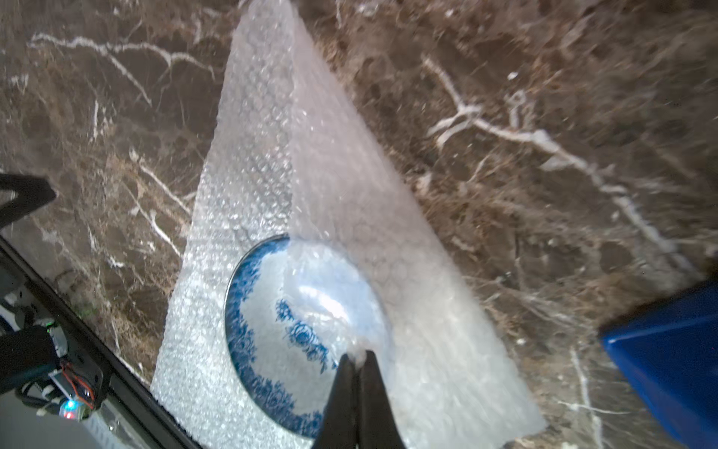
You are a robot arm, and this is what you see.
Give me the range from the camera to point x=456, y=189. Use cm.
16.7 cm
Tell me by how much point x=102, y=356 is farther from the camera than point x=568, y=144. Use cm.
17.2 cm
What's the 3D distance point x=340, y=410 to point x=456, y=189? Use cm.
14.0 cm
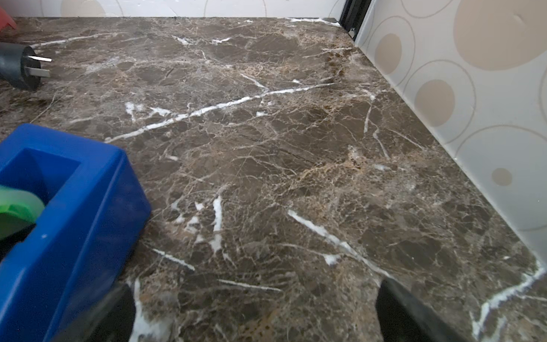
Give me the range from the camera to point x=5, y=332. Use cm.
8.4 cm
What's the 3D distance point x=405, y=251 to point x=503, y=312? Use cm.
6.4 cm
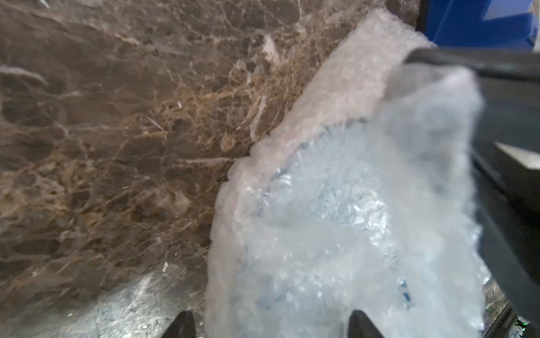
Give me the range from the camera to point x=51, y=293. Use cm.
10.2 cm
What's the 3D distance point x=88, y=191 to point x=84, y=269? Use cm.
3.0 cm
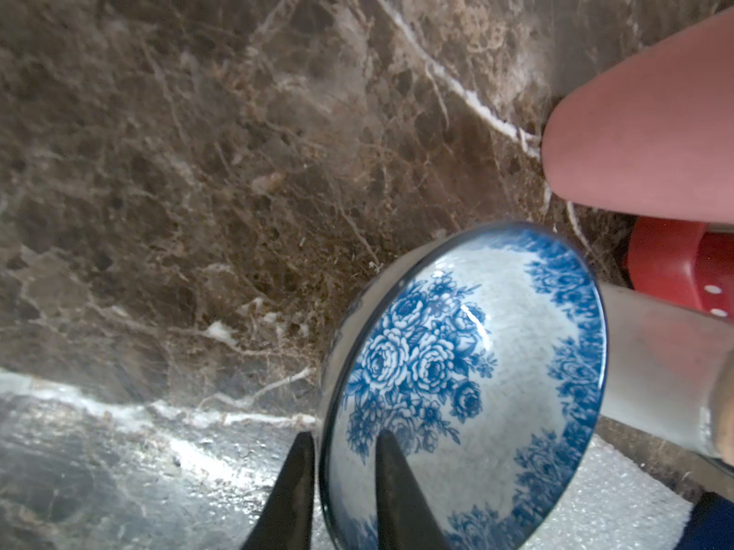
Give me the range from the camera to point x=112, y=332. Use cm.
9.6 cm
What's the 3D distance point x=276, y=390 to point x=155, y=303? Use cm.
5.6 cm
